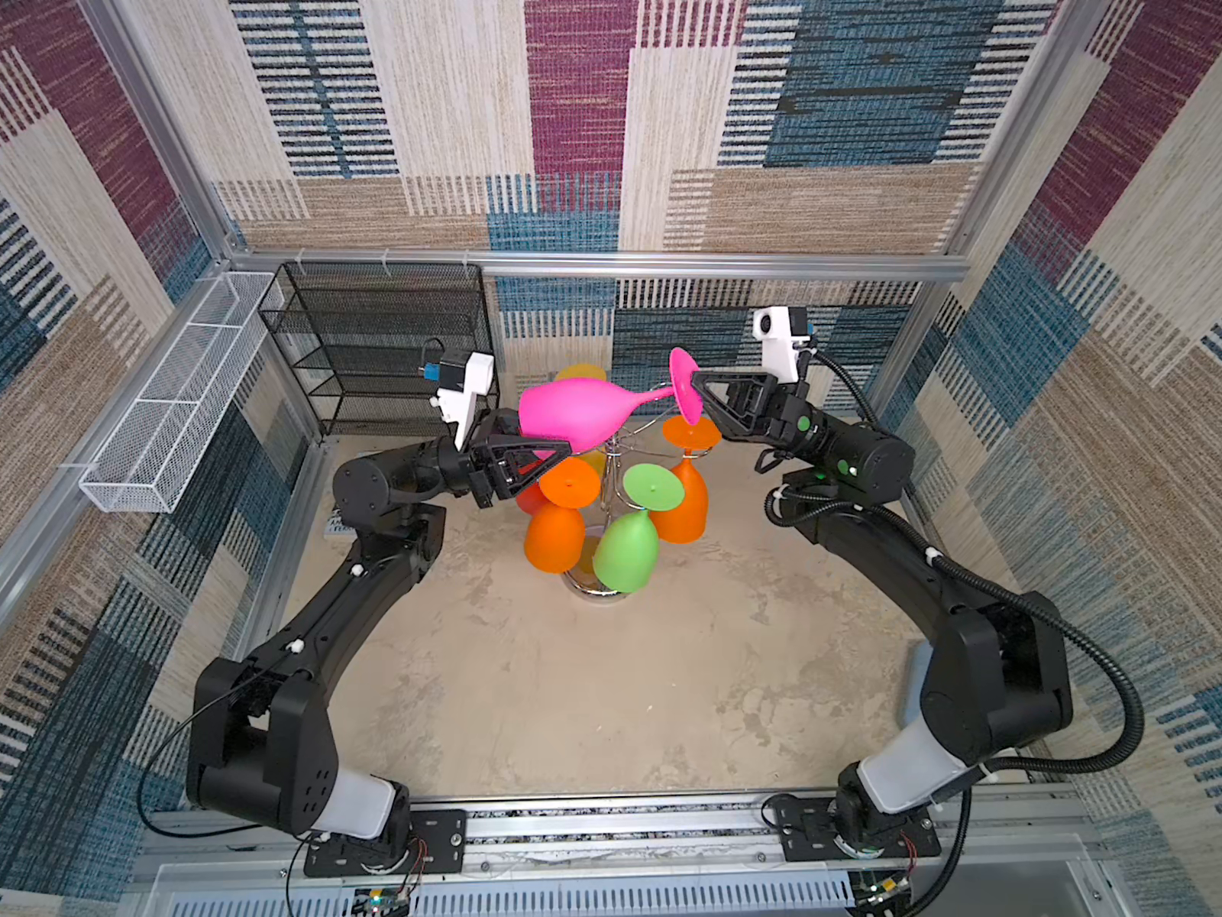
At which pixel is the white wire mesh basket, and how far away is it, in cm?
(145, 465), 71.3 cm
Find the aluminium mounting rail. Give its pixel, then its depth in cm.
(531, 857), 74.1 cm
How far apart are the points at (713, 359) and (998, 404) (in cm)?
48.2
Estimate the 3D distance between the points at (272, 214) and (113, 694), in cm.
71.4
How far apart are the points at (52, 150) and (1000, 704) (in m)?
1.074
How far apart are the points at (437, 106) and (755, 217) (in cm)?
51.2
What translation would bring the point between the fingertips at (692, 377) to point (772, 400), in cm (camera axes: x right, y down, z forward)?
8.0, 2.3, -0.2
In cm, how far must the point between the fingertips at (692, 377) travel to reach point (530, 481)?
19.3
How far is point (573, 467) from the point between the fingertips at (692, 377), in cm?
19.9
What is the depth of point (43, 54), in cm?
63.3
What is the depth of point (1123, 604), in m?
0.702
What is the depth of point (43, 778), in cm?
61.9
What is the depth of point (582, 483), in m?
0.702
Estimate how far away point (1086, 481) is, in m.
0.748
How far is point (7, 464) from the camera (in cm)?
58.3
